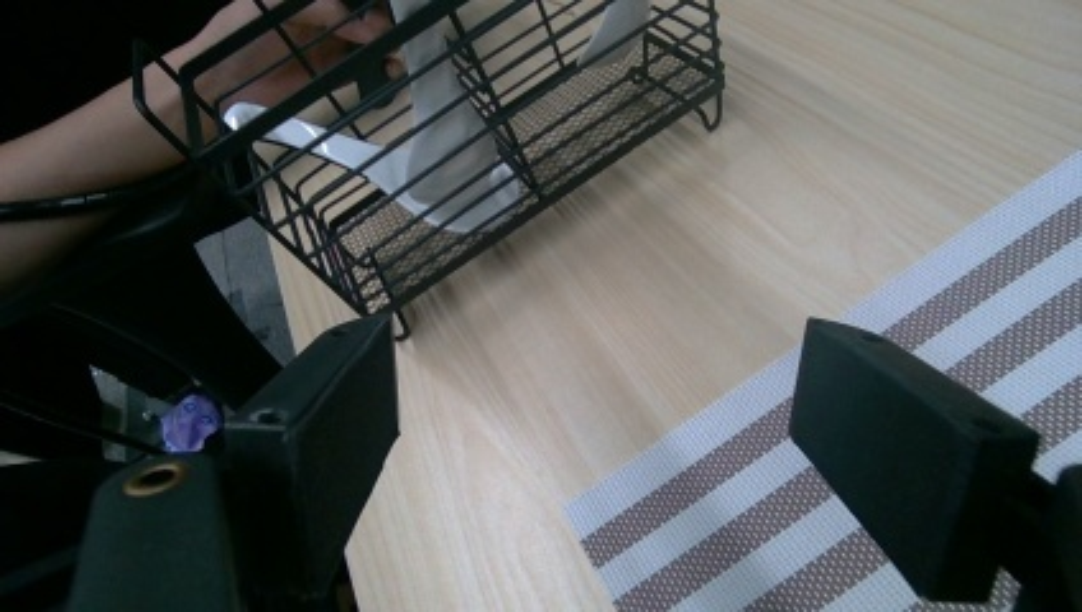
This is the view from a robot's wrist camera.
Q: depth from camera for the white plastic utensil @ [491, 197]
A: Depth: 24.2 cm.
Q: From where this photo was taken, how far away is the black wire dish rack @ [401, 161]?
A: It's about 23.6 cm away.
